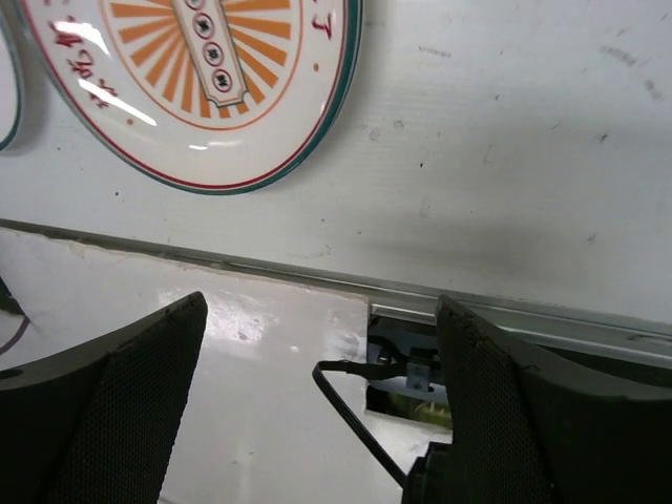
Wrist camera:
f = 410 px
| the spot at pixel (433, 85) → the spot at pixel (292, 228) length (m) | 0.130 |
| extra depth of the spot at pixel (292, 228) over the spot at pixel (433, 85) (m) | 0.077 |
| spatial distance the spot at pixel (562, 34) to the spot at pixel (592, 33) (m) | 0.012 |
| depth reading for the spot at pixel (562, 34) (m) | 0.181 |
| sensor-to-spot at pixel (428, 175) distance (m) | 0.234 |
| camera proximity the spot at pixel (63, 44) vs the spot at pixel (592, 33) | spot at pixel (592, 33) |
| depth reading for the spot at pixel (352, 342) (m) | 0.318 |
